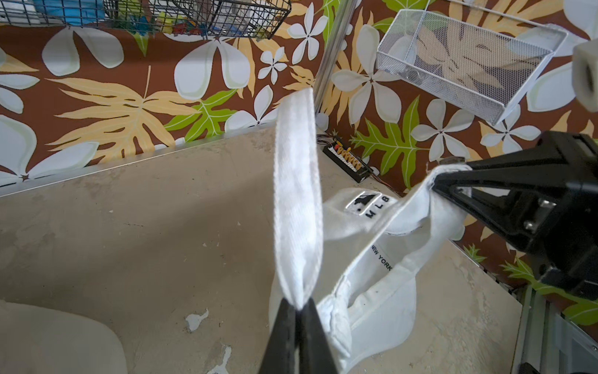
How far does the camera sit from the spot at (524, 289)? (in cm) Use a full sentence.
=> Seen from the camera, the spot at (524, 289) lies at a depth of 58.6cm.
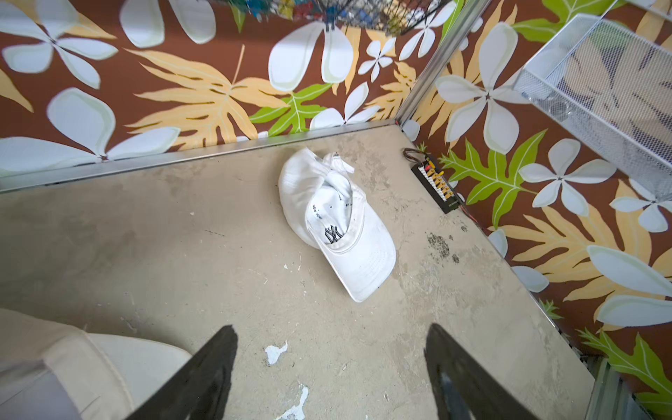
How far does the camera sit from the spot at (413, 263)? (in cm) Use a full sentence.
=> Seen from the camera, the spot at (413, 263) lies at a depth of 46.6cm.
